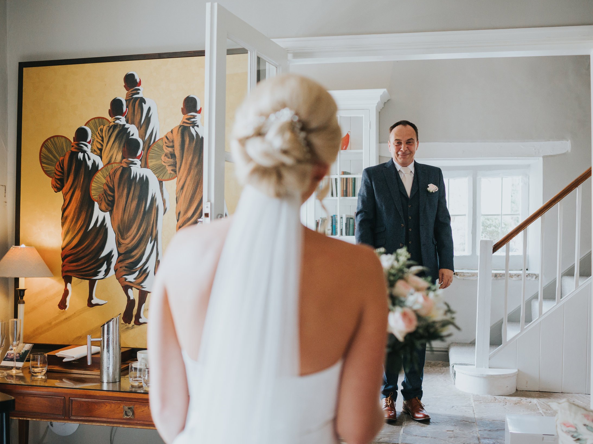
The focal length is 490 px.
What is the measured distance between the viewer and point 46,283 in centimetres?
313

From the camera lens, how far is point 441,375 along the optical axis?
4.18 metres

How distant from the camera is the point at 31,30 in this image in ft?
10.4

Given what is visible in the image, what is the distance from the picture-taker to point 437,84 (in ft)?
16.3

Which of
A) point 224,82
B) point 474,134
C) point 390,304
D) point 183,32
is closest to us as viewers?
point 390,304

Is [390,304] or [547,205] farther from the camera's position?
[547,205]

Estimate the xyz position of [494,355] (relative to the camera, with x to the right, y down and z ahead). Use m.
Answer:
(1.53, 1.04, 3.73)

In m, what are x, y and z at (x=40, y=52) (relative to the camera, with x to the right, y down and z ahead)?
(-1.64, -1.09, 3.16)

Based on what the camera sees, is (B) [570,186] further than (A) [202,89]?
Yes

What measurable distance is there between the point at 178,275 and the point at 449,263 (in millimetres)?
2241

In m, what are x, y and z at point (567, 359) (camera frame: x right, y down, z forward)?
(2.05, 1.05, 3.63)

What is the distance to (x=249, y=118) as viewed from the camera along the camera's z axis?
2.77 feet

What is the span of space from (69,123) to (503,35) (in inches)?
105

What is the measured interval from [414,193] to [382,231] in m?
0.29

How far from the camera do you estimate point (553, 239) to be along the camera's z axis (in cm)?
483

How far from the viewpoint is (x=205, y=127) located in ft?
7.22

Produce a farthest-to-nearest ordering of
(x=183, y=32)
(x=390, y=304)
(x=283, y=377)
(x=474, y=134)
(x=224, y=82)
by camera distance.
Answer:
(x=474, y=134), (x=183, y=32), (x=224, y=82), (x=390, y=304), (x=283, y=377)

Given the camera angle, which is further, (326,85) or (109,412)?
(326,85)

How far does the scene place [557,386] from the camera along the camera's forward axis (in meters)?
3.63

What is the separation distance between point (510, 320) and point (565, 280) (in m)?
0.73

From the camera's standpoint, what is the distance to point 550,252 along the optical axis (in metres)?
4.84

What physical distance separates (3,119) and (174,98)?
3.66ft

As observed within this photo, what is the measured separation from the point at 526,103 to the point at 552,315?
2.27m
